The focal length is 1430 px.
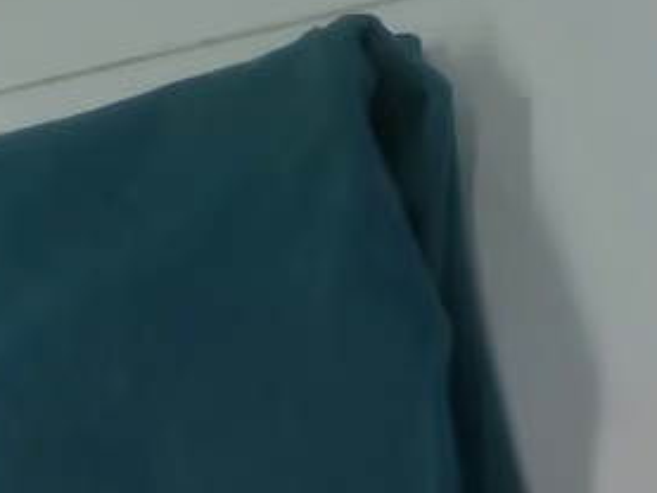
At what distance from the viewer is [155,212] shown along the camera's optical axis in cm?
38.1

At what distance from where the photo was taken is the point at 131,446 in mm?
337

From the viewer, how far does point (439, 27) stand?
0.388m

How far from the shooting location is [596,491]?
0.972 feet

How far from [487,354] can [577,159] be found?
55 millimetres

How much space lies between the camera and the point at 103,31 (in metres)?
0.439

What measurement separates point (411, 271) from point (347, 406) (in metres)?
0.034

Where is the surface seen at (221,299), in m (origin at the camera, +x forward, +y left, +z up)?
(0.355, 0.026, -0.013)

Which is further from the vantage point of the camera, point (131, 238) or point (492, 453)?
point (131, 238)

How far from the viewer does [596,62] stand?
0.362 meters

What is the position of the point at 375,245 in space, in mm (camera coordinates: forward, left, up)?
(339, -11, 0)

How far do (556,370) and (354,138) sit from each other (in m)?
0.079

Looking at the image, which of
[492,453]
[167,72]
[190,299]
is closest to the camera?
[492,453]

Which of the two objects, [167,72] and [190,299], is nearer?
[190,299]

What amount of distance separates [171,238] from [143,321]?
0.026 meters

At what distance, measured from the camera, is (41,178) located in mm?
405

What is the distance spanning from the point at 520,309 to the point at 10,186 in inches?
6.28

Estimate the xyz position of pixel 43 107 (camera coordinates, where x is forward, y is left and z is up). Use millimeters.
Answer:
(428, 86, 42)

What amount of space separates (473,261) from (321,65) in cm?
7.3

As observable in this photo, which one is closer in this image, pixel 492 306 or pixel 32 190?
pixel 492 306

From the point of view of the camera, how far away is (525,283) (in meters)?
0.330

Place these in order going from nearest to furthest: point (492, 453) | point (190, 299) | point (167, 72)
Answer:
1. point (492, 453)
2. point (190, 299)
3. point (167, 72)

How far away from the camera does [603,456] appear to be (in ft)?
0.985
